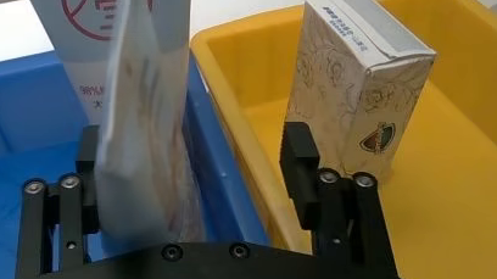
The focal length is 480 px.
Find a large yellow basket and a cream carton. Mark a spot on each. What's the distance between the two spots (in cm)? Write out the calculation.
Large yellow basket: at (476, 191), depth ≈ 27.3 cm
Cream carton: at (363, 65), depth ≈ 20.1 cm
Difference across the image ≈ 11.7 cm
Depth difference = 27.3 − 20.1 = 7.2 cm
Distance = √(difference across the image² + depth difference²) = √(11.7² + 7.2²) = 13.7 cm
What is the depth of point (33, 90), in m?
0.282
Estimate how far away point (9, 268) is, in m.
0.251
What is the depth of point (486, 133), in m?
0.297
